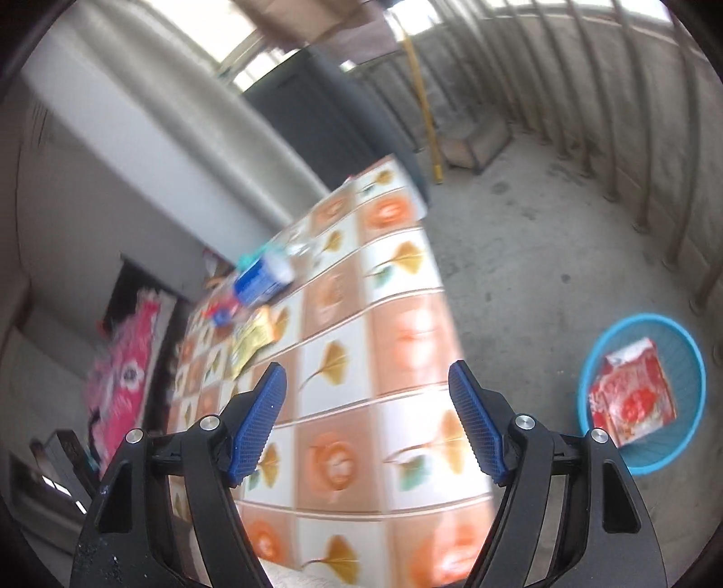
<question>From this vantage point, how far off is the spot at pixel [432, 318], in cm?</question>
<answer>24.8 cm</answer>
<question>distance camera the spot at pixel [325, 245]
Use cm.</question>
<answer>40.4 cm</answer>
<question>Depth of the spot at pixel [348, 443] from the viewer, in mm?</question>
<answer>213 mm</answer>
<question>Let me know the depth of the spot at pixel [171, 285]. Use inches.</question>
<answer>79.9 in</answer>
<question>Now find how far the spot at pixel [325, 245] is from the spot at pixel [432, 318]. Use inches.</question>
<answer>8.7 in</answer>
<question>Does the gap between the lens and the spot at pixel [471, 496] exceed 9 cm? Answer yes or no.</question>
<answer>yes</answer>
